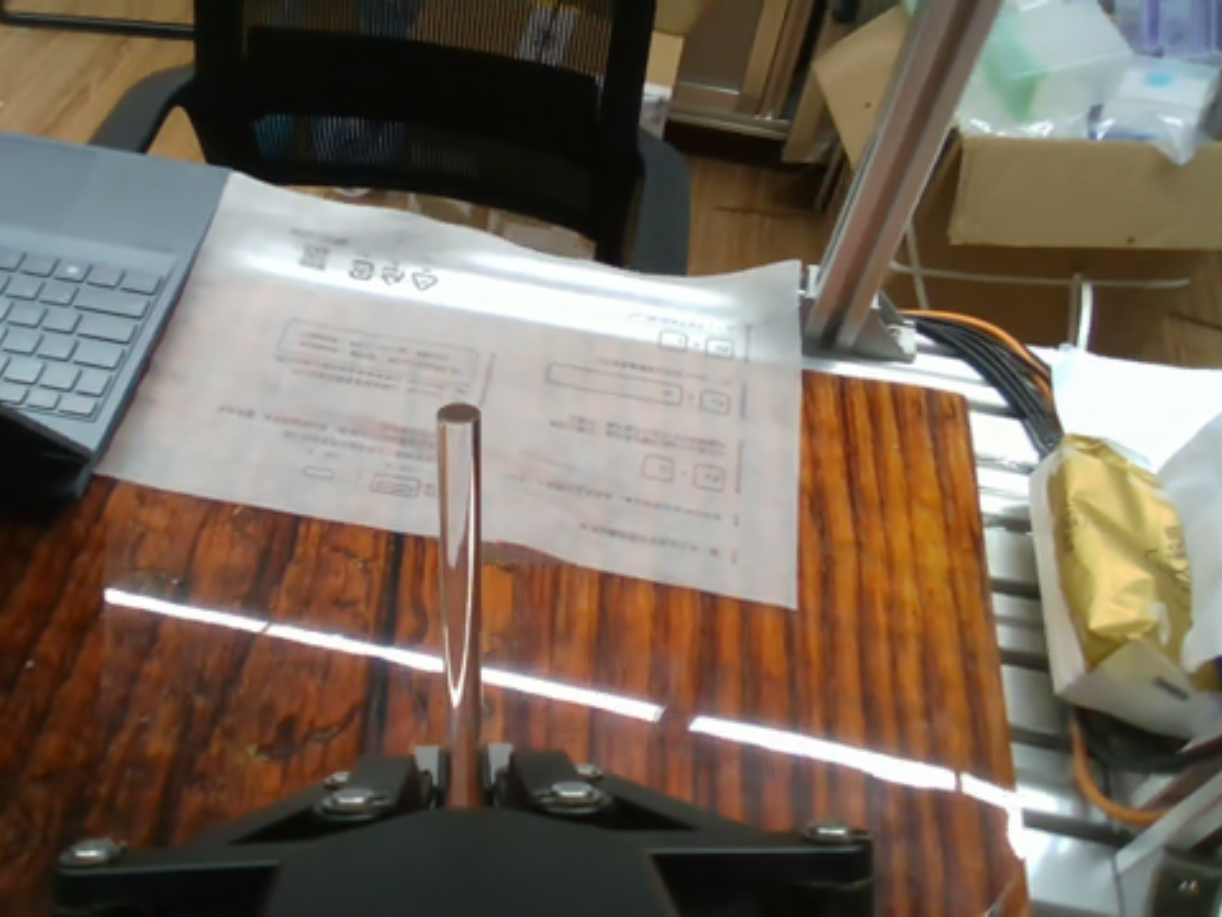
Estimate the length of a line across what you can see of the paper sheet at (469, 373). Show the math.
True size ≈ 34.4 cm
Opposite edges: (173, 318), (798, 436)
Size in the image = √((798 − 173)² + (436 − 318)²) = 636 px
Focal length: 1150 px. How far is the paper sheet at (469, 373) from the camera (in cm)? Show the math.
Distance = focal length × true size / size in the image = 1150 × 34.4 / 636 = 62.2 cm
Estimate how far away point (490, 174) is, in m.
1.30
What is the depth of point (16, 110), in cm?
211.0
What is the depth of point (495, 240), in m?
0.69
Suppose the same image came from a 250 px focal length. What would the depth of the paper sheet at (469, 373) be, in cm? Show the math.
Distance = focal length × true size / size in the image = 250 × 34.4 / 636 = 13.5 cm
